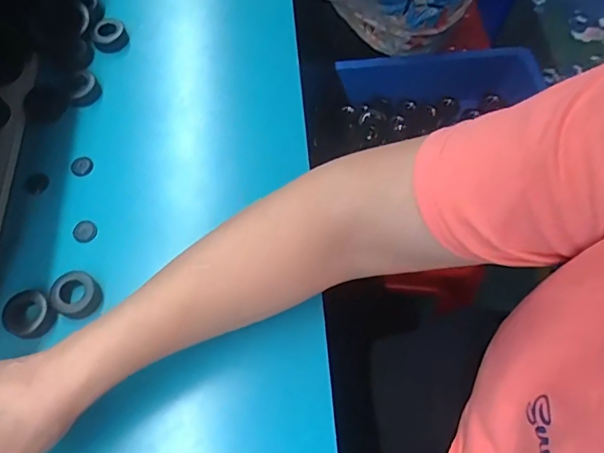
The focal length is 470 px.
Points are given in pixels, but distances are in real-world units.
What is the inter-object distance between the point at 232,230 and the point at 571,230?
0.185 meters

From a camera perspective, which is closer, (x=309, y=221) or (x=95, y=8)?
(x=309, y=221)

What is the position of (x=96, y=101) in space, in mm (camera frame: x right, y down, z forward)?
(-225, -136, 508)

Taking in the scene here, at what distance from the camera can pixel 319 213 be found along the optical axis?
0.997ft

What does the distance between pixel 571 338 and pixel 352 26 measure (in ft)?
2.305

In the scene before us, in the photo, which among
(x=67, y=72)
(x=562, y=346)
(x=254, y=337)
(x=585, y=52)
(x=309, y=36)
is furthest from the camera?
(x=585, y=52)

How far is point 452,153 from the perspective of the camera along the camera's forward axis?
0.265 m

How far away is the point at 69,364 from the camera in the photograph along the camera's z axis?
274 mm

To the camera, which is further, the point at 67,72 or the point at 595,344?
the point at 67,72

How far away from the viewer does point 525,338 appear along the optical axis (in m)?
0.303

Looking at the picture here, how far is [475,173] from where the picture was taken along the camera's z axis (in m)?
0.256

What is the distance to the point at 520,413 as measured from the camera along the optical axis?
1.023 ft

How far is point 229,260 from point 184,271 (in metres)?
0.030

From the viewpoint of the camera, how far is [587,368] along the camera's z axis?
10.01 inches

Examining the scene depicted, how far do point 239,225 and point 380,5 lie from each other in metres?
0.605

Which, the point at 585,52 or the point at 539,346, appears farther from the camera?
the point at 585,52

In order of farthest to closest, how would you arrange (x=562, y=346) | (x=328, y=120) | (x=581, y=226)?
(x=328, y=120)
(x=562, y=346)
(x=581, y=226)

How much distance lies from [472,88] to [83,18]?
630 millimetres

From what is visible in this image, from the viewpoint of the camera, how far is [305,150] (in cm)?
48.2

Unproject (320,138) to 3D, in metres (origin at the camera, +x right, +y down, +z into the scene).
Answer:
(0.027, -0.136, 0.751)

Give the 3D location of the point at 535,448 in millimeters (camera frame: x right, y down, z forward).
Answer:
(141, 136, 295)

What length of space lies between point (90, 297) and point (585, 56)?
87.78 inches

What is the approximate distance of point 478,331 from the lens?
47.7 cm
